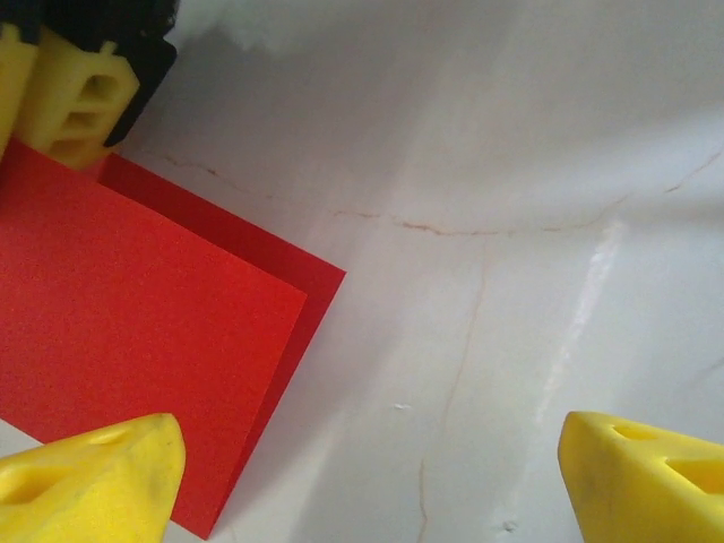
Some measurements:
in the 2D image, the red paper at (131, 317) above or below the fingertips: above
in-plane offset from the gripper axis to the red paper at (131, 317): 2.5 in left / 0.3 in up
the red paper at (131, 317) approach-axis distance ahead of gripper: 1.3 in
